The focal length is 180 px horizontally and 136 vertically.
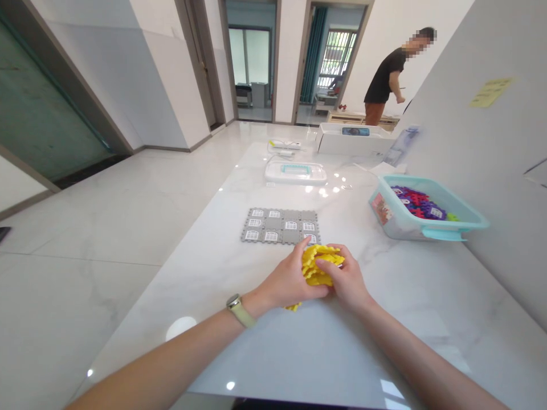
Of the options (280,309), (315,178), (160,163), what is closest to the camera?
(280,309)

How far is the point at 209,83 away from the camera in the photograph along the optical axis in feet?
9.181

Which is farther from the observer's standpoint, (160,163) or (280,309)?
(160,163)

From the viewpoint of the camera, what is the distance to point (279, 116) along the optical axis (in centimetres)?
372.0

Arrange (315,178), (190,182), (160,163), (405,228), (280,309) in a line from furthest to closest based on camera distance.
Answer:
(160,163) > (190,182) > (315,178) > (405,228) > (280,309)

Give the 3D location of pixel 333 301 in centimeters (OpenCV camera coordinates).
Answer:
(11.2, 23.5, 31.9)

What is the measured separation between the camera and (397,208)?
0.403 meters

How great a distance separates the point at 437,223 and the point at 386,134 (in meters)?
0.848

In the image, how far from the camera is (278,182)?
645 millimetres

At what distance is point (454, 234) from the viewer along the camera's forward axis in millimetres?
366

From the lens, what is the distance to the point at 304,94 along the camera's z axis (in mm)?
5180

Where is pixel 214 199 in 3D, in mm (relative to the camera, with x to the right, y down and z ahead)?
(-182, -23, 562)

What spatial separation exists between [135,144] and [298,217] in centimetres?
290.8

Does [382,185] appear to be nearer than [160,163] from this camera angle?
Yes

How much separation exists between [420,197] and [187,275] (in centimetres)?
63.4

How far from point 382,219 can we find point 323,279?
0.297m

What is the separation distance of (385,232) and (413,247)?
0.074 m

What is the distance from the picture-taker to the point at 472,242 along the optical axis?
0.416 meters

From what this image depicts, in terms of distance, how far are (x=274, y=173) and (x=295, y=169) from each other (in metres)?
0.099

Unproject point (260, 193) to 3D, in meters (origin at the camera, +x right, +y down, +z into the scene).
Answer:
(-0.042, -0.052, 0.590)

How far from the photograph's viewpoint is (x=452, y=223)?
0.352m

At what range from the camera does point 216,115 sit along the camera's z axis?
10.842 ft

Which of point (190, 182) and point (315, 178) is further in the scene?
point (190, 182)
